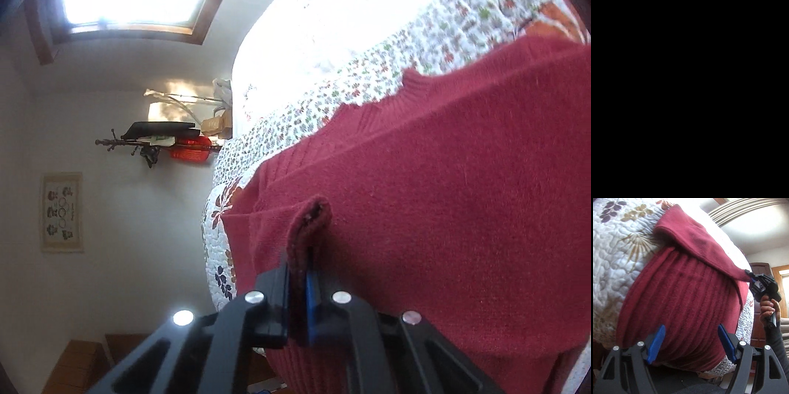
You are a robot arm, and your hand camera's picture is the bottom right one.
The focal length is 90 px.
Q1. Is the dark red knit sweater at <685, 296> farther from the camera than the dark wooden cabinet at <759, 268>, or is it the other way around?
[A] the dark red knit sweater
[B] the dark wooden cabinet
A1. B

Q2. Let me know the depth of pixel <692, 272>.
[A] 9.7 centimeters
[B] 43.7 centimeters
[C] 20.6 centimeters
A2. C

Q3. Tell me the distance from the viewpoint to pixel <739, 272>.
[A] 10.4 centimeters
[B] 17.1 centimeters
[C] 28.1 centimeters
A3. C

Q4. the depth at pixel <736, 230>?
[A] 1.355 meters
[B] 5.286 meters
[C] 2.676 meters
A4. A

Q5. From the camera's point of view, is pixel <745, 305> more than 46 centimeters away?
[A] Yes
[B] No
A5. A

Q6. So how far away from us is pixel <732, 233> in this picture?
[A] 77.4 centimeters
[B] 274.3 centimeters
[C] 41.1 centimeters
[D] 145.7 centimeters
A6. D

